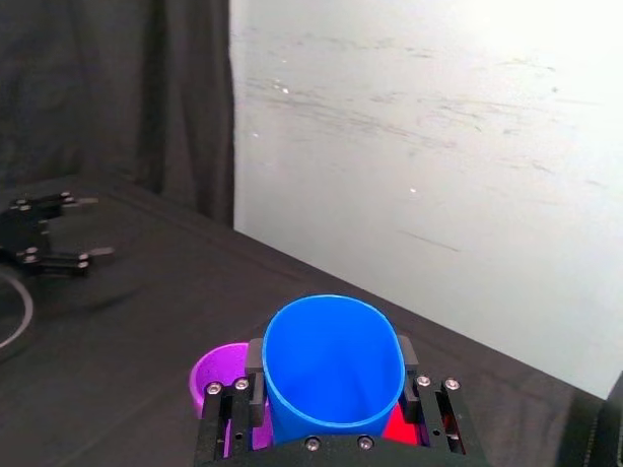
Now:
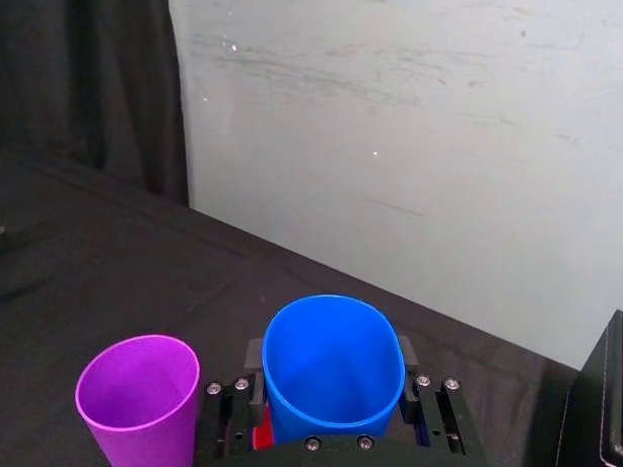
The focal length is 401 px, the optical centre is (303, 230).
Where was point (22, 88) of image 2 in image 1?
[100, 124]
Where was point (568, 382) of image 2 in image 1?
[595, 409]
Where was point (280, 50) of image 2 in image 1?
[328, 94]
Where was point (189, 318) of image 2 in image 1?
[253, 333]
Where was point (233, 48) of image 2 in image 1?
[285, 91]
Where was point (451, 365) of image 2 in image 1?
[486, 389]
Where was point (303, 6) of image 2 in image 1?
[352, 57]
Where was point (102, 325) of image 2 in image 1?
[181, 335]
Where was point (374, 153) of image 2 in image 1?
[412, 190]
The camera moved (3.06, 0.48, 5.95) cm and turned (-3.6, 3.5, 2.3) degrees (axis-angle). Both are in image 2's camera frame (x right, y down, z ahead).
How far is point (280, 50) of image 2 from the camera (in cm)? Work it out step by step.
Same point in image 1: (328, 94)
Lens distortion: small
Without the rotation = (328, 94) rotated by (3.6, -3.5, -2.3) degrees = (298, 65)
Parallax in x = 298 - 280 = 18 px
Pixels from centre = 298 - 303 = -5 px
Depth = (focal length * move right - pixels from centre * move ahead) / parallax = (401 * 3.06 - (-5) * 5.95) / 18 = (1227.06 - (-29.75)) / 18 = 1256.81 / 18 = 69.8 cm
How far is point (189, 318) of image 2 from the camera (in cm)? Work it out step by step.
Same point in image 1: (253, 333)
Lens distortion: small
Without the rotation = (253, 333) rotated by (3.6, -3.5, -2.3) degrees = (232, 310)
Parallax in x = 232 - 189 = 43 px
Pixels from centre = 232 - 303 = -71 px
Depth = (focal length * move right - pixels from centre * move ahead) / parallax = (401 * 3.06 - (-71) * 5.95) / 43 = (1227.06 - (-422.45)) / 43 = 1649.51 / 43 = 38.4 cm
